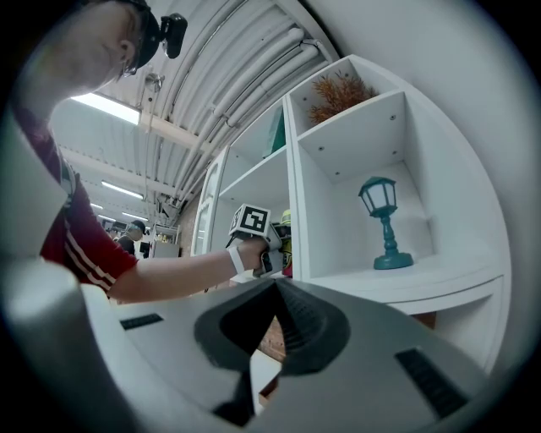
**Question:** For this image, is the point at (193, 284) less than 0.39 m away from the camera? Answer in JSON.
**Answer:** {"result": true}

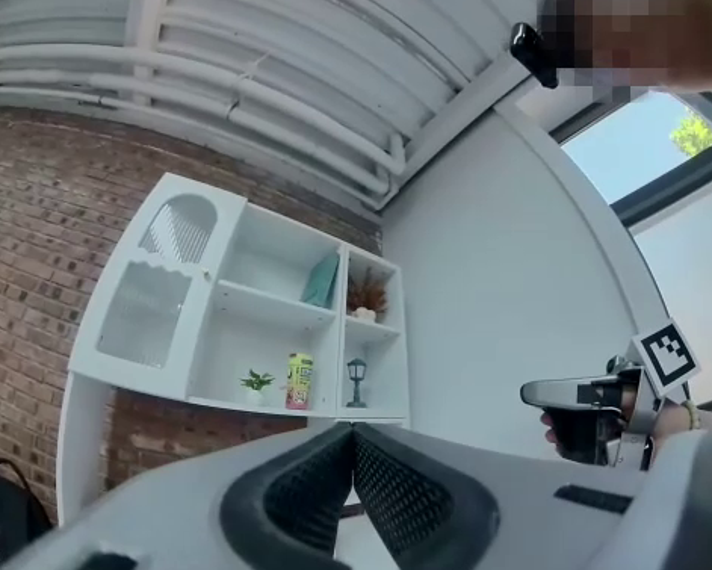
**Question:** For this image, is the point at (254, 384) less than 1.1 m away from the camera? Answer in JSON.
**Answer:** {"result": true}

